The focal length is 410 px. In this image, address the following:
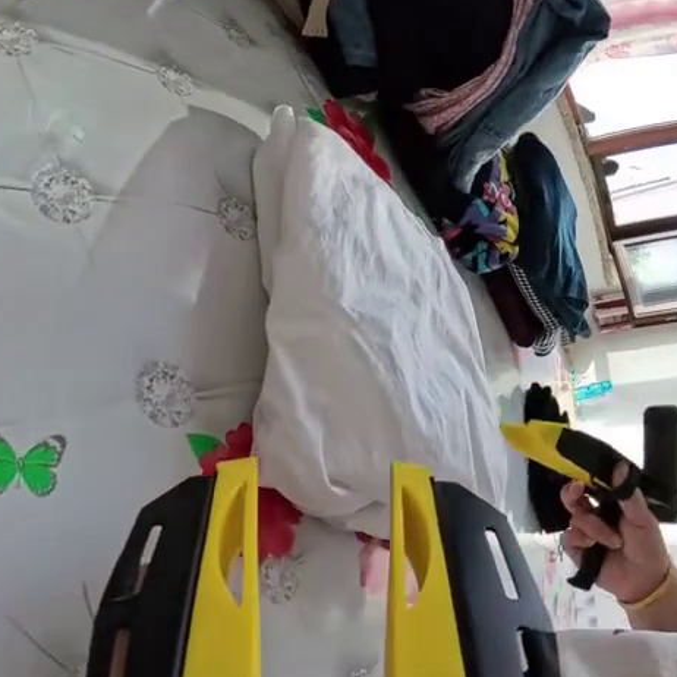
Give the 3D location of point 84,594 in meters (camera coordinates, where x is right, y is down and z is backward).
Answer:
(-0.095, 0.086, -0.112)

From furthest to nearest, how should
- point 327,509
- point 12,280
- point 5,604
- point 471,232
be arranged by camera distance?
point 471,232 > point 327,509 > point 12,280 > point 5,604

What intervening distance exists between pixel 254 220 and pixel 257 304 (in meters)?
0.06

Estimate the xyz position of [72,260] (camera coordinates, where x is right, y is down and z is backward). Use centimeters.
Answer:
(-11.3, -4.1, -16.0)

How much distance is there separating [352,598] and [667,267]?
252.4cm

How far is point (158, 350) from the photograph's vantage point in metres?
0.18

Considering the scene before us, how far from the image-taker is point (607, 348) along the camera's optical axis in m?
2.11

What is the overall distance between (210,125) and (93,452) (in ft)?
0.73

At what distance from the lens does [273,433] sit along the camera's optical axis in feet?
0.64

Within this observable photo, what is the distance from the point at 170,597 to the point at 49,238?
0.16 metres

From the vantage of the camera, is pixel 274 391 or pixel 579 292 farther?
pixel 579 292

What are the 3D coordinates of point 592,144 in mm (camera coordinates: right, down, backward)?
(1172, -1006, -1707)

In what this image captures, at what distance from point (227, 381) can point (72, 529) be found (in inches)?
4.27

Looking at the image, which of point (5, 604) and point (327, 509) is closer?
point (5, 604)

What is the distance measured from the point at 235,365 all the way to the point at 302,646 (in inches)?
6.37

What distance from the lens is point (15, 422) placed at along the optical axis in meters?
0.12

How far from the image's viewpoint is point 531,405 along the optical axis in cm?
84.7

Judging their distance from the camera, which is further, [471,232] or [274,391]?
[471,232]

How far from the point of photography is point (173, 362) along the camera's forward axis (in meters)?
0.19

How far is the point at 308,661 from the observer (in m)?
0.18

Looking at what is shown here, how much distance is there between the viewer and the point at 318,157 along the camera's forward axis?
0.857 ft

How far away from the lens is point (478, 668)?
5.2cm

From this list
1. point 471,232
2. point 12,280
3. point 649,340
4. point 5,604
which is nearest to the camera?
point 5,604
